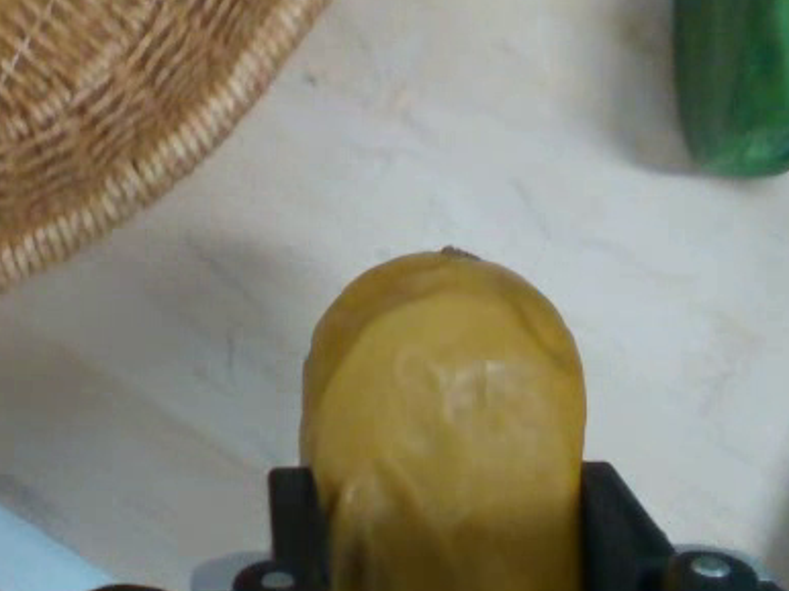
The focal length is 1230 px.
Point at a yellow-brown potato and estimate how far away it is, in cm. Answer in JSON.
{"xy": [444, 373], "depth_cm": 18.3}
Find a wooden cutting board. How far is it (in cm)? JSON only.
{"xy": [477, 105], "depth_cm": 32.2}
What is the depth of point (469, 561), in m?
0.181
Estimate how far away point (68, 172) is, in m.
0.316
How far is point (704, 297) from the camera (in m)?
0.318
